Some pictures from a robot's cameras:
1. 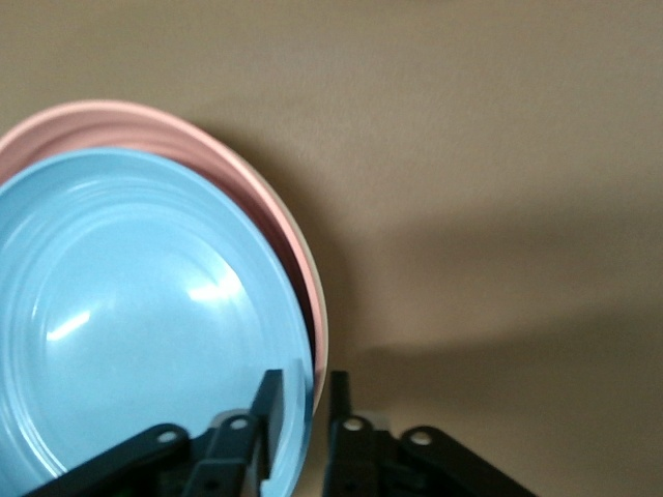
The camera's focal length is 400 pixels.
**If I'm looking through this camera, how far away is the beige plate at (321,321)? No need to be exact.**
0.17 m

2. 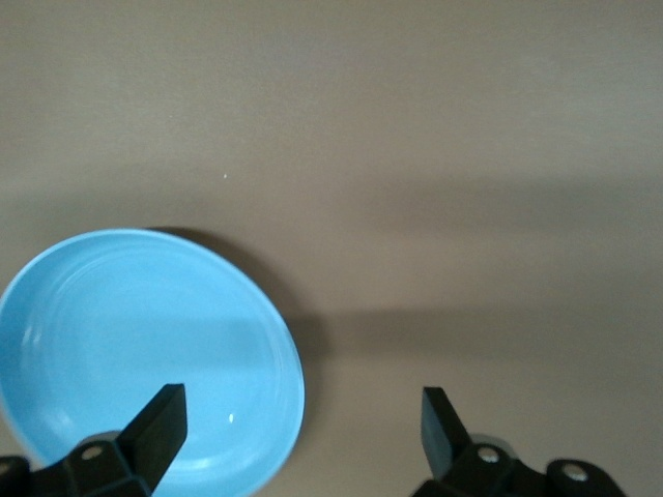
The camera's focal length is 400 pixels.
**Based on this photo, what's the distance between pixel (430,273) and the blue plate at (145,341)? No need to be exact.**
0.19 m

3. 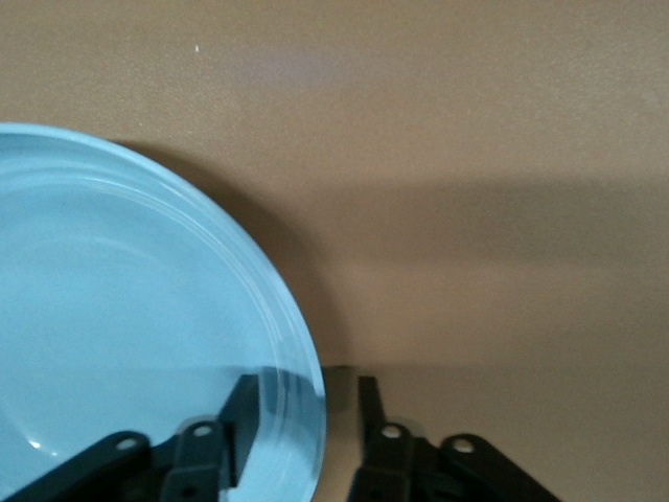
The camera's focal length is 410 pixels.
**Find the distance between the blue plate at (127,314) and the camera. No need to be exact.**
0.16 m

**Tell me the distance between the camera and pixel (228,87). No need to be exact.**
0.14 m

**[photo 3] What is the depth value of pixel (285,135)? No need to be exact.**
0.14 m

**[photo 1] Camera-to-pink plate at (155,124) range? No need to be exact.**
0.18 m

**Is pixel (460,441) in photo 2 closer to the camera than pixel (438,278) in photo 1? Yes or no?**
Yes

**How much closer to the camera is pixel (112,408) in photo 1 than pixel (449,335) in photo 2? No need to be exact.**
0.05 m

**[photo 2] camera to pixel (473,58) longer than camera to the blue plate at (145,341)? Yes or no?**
No

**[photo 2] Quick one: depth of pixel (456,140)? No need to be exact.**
0.23 m

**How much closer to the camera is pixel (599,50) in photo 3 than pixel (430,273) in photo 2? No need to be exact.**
0.11 m

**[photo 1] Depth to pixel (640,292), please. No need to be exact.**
0.17 m

